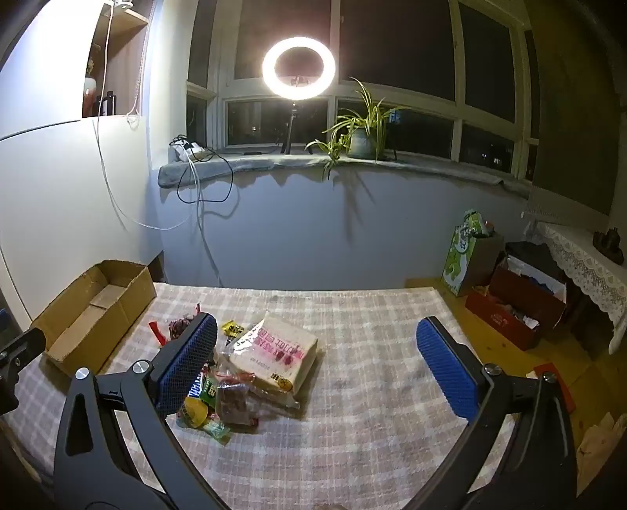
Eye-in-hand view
Work out how much farther point (287, 50) lies from the camera than point (232, 421) does.
Answer:
Approx. 479 mm
Give me the range from the camera to point (487, 335).
Answer:
Approx. 587 mm
1400 mm: is point (124, 196) farther than that from the camera?
Answer:
No
